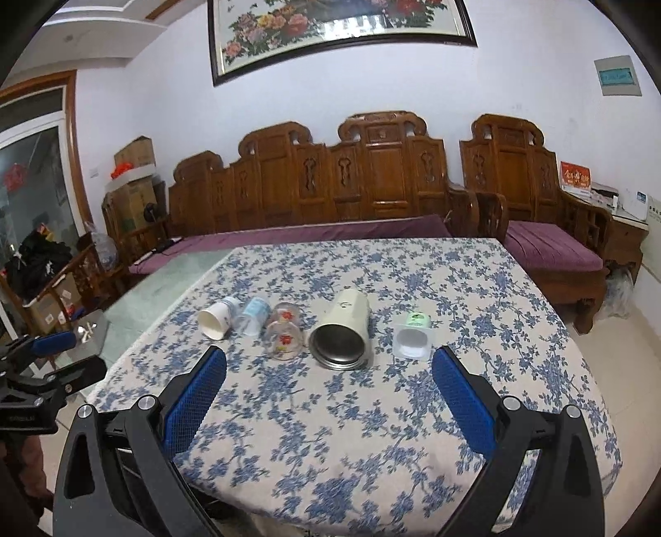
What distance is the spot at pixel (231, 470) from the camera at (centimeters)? 24.2 centimeters
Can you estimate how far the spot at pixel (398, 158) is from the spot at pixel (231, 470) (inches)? 59.9 inches
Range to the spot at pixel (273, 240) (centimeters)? 137.4 centimeters
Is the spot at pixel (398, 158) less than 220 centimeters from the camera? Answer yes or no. yes
